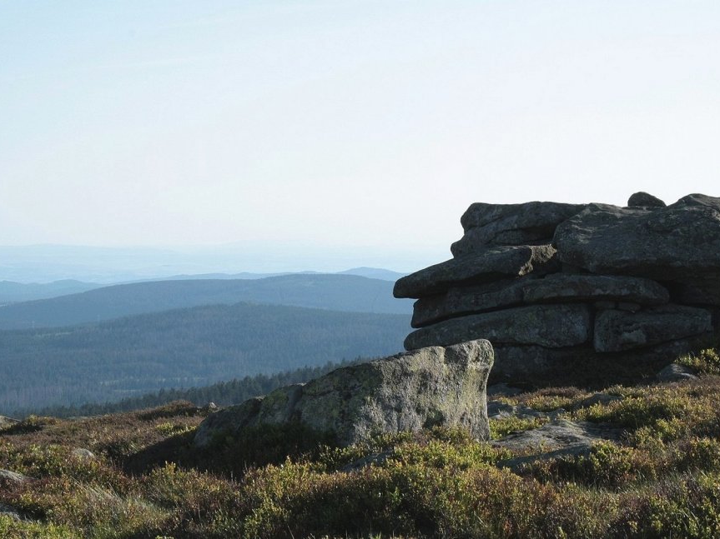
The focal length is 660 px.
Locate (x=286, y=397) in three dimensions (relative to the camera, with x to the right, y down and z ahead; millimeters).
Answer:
(-1824, 3193, 16378)

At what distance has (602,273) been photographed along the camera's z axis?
106 feet

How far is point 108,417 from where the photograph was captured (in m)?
35.7

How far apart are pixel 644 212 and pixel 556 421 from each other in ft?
72.6

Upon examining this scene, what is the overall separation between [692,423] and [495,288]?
20.2 m

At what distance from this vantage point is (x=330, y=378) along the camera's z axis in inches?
608

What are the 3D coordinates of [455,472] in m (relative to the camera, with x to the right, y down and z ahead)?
(1.42, 3.04, 9.88)

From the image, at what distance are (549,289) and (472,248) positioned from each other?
11933 mm

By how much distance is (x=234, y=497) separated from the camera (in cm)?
989

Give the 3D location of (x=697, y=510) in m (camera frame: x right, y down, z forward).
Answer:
(3.71, 2.65, 7.29)

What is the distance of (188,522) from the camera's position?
9257 mm

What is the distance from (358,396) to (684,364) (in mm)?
18145

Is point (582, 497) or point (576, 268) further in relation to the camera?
point (576, 268)

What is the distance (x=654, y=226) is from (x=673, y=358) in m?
6.99

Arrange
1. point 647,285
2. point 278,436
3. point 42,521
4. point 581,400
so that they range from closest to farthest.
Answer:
point 42,521 → point 278,436 → point 581,400 → point 647,285

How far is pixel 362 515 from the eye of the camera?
343 inches

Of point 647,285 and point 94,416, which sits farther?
point 94,416

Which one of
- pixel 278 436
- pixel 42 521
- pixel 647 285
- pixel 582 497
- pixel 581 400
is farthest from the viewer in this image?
pixel 647 285

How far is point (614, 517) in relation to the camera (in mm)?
7516

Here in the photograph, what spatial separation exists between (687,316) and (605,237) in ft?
17.6

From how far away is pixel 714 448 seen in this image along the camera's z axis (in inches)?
431

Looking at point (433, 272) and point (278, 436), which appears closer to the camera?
point (278, 436)

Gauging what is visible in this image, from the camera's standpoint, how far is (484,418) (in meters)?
16.4
